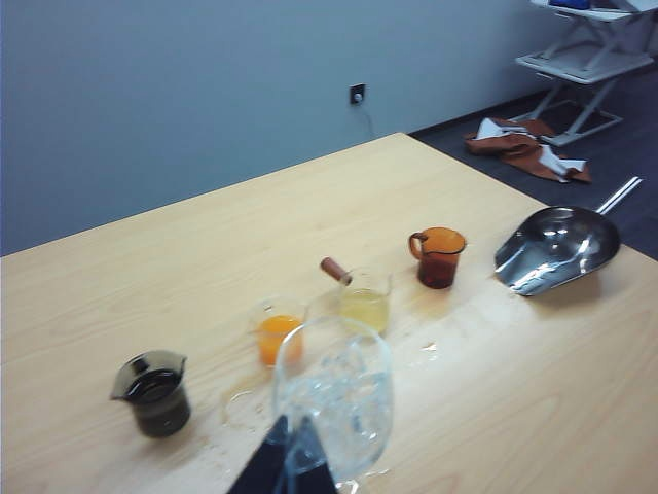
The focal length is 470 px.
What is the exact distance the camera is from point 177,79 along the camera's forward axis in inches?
68.40

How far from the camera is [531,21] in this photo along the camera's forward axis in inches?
109.81

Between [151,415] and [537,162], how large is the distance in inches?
96.56

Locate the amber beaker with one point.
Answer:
(439, 256)

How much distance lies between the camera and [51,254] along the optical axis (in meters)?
0.656

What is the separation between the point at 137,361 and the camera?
446 millimetres

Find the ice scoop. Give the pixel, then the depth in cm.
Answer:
(557, 248), 63.0 cm

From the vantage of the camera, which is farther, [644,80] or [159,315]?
[644,80]

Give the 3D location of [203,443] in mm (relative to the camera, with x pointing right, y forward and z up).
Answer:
(-126, 437, -181)

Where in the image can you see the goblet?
[334,402]

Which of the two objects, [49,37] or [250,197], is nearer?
[250,197]

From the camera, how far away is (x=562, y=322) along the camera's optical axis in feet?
1.855

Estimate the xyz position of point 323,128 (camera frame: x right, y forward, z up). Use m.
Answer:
(-0.071, 2.299, 0.592)

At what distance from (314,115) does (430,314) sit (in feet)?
5.973

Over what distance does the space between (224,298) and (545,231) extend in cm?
44.5

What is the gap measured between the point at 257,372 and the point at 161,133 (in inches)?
60.62

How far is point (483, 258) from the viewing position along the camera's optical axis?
0.662 metres

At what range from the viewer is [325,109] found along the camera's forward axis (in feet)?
7.397

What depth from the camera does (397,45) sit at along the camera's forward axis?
2329 millimetres
